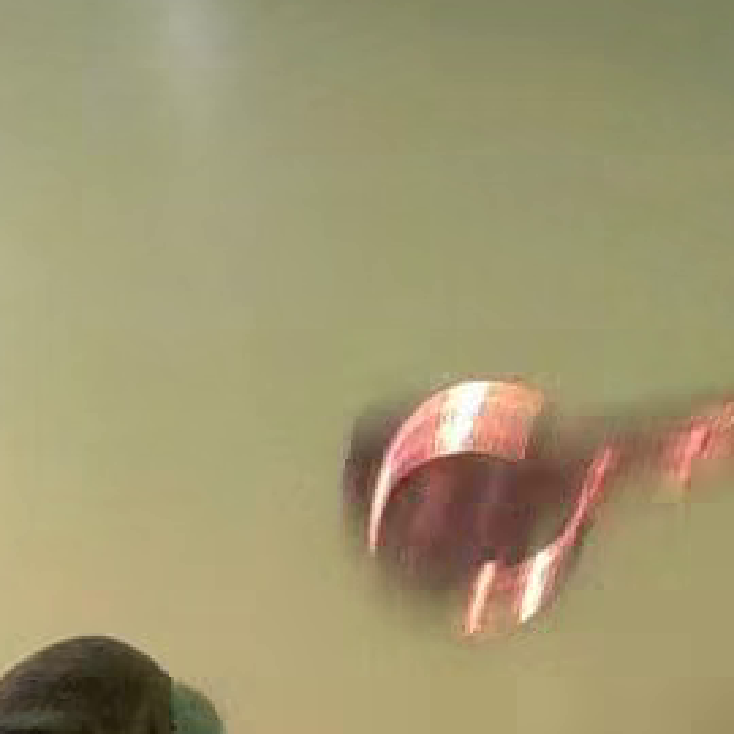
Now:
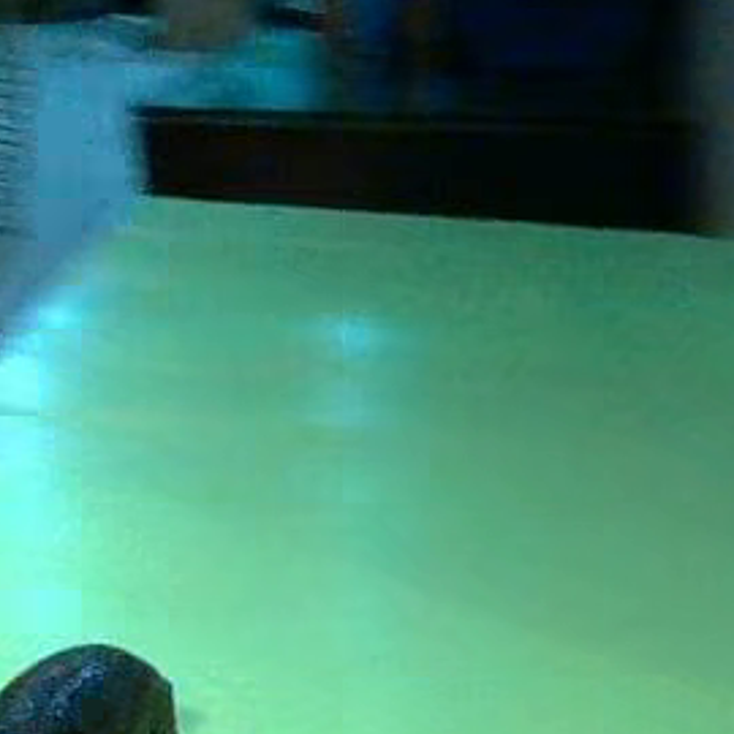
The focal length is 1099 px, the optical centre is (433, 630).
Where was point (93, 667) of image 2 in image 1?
on the gripper
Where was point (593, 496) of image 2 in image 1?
out of view
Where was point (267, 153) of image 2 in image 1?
out of view
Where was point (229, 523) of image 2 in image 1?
out of view
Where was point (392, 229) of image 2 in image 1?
out of view
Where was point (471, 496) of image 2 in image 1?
out of view
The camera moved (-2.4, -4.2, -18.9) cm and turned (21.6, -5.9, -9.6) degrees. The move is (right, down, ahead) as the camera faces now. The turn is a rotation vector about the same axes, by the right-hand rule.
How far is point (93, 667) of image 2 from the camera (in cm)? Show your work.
Match in image 1: it moves with the camera, so can't triangulate
Depth ≈ 9.0 cm
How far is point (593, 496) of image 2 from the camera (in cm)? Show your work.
Match in image 1: out of view, so can't triangulate
Depth ≈ 46.1 cm
